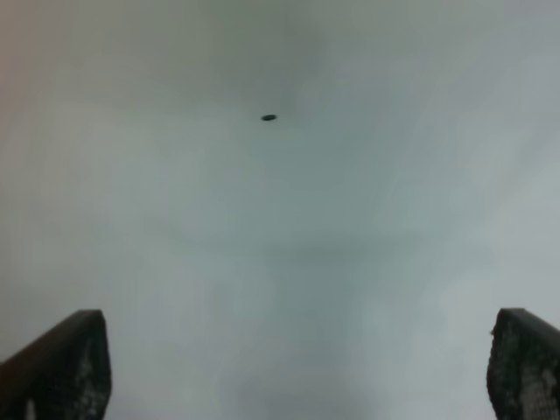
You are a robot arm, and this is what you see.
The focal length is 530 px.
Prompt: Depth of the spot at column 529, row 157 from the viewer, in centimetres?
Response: About 28.0 centimetres

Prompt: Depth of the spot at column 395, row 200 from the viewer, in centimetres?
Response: About 29.6 centimetres

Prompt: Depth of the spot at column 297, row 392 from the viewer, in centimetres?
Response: About 34.0 centimetres

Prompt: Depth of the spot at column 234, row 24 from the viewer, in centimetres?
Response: About 28.0 centimetres

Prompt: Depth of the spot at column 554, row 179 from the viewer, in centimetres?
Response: About 28.1 centimetres

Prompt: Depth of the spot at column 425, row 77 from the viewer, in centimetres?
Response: About 27.5 centimetres

